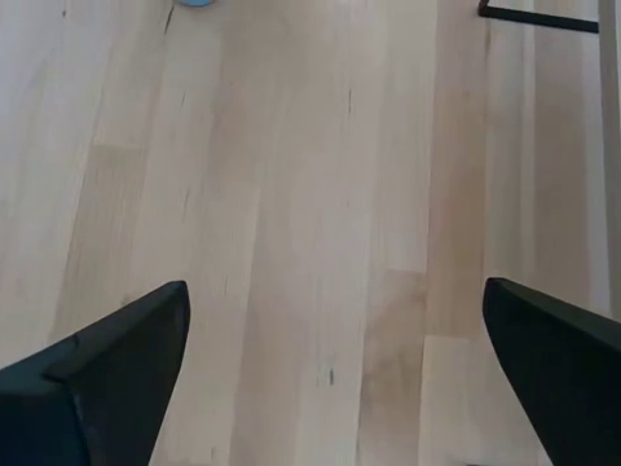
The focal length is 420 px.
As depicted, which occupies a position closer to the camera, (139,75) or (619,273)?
(619,273)

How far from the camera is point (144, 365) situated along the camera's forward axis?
82 mm

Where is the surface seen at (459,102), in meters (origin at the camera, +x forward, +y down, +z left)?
(0.380, -0.116, -0.132)

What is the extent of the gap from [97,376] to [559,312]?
8.8cm

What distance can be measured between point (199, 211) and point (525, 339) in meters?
0.281

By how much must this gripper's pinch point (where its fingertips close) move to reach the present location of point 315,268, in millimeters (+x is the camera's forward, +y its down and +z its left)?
(229, 10, 2)

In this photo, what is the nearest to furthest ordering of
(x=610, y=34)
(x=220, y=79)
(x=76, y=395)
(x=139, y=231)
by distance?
(x=76, y=395)
(x=610, y=34)
(x=139, y=231)
(x=220, y=79)

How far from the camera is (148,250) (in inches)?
12.78

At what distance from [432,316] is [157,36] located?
33.0cm

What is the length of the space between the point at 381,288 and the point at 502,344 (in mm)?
243

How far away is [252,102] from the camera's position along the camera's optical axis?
1.170 ft

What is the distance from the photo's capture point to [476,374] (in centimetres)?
34.0

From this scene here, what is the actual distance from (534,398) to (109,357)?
0.084m

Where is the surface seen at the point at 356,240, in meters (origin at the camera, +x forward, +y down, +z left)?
(0.347, 0.006, -0.037)

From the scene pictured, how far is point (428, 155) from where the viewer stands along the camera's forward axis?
368 millimetres

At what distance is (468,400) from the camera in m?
0.335

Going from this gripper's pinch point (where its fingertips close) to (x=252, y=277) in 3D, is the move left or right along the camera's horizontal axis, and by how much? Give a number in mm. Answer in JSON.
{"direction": "left", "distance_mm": 51}

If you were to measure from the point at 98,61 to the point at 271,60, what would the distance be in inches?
5.73

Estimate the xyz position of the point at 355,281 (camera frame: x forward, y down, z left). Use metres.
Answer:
(0.340, 0.039, -0.035)

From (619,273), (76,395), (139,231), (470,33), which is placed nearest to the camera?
(76,395)

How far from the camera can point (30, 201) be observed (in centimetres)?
32.0

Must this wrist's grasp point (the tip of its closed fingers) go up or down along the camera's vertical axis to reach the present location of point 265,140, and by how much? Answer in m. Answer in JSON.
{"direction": "up", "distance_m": 0.096}

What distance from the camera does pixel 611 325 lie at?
0.271 ft

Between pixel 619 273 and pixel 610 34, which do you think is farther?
pixel 610 34

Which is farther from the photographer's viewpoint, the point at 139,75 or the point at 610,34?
the point at 139,75

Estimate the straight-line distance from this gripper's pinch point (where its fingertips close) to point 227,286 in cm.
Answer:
23.0

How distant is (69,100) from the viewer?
0.337 meters
